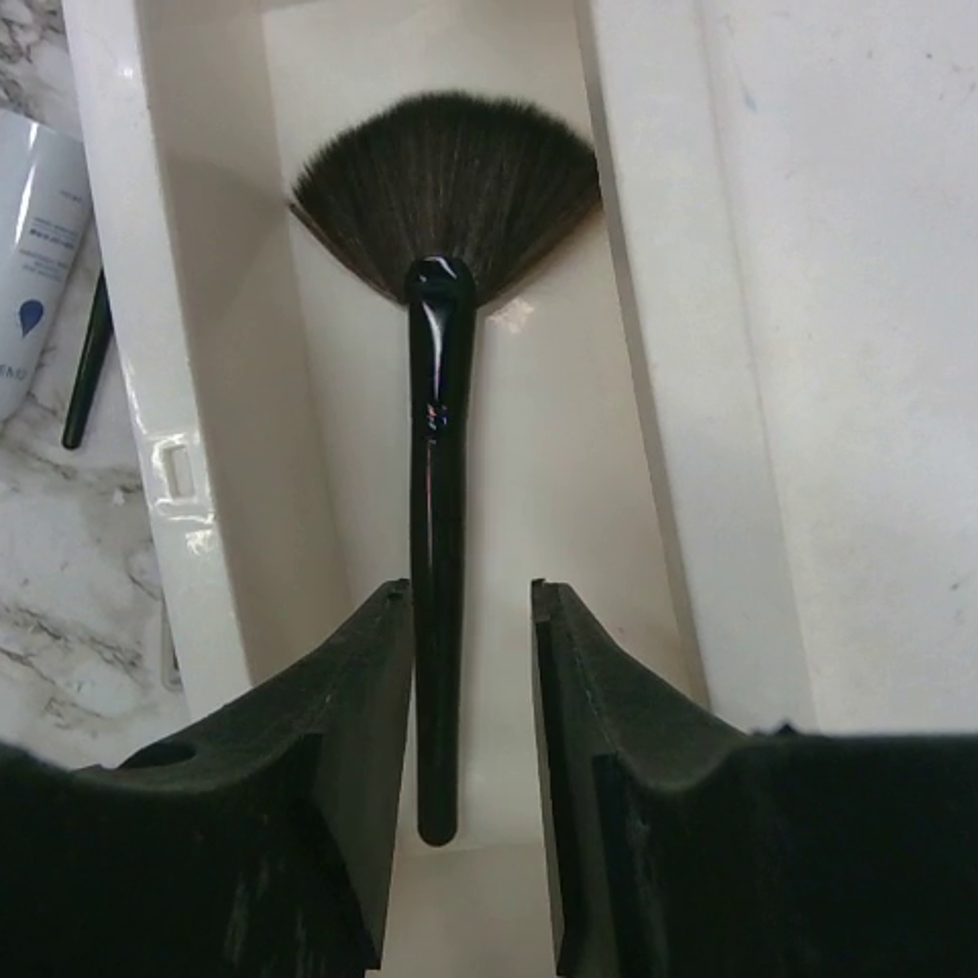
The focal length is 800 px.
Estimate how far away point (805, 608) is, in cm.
12.9
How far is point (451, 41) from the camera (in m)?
0.199
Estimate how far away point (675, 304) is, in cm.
11.8
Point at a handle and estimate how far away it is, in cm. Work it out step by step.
Position in the image: (441, 284)
Edges: (441, 257), (441, 844)
Apparent size = 844 - 257 = 587 px
Actual size ≈ 14.9 cm
Depth = focal length * actual size / apparent size = 800 * 14.9 / 587 = 20.3 cm
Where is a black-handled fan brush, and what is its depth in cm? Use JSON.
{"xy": [441, 198], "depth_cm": 19.2}
